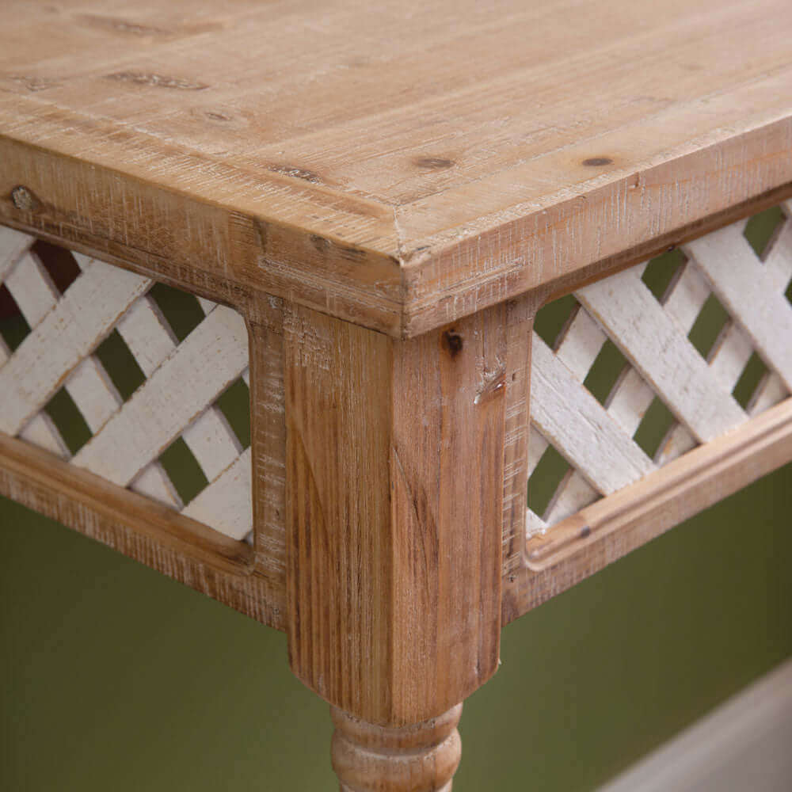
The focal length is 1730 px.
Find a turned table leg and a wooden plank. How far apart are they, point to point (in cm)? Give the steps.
Turned table leg: at (394, 535), depth ≈ 69.5 cm
Wooden plank: at (169, 399), depth ≈ 78.8 cm
Difference in the image plane ≈ 11.6 cm
Depth difference = 78.8 - 69.5 = 9.3 cm
Distance = sqrt(difference in the image plane^2 + depth difference^2) = sqrt(11.6^2 + 9.3^2) = 14.9 cm
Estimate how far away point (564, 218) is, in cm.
67.8
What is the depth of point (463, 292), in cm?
65.0
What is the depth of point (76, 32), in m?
0.899
